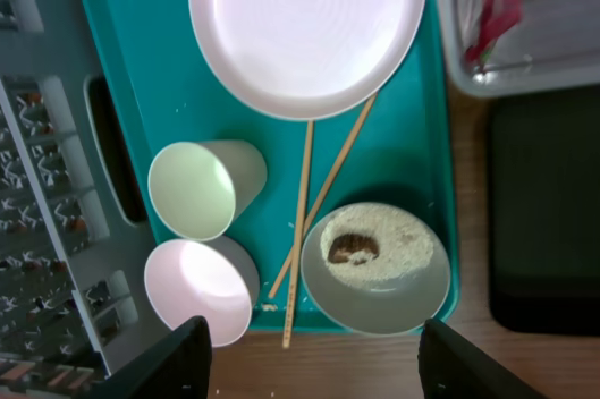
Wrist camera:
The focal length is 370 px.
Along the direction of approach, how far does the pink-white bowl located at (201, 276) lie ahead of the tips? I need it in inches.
10.3 inches
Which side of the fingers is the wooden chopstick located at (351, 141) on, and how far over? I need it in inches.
1.2 inches to the right
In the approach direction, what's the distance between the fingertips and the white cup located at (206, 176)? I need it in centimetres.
19.7 centimetres
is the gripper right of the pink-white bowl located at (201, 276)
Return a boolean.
true
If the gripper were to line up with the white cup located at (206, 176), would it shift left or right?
left
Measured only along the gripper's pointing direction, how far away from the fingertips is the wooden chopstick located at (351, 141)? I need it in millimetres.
233 millimetres
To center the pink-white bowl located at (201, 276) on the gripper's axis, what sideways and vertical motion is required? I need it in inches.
4.9 inches to the left; 6.7 inches down
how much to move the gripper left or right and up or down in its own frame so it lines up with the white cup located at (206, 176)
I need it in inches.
3.3 inches to the left; 1.2 inches down
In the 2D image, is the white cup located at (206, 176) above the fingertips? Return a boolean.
true
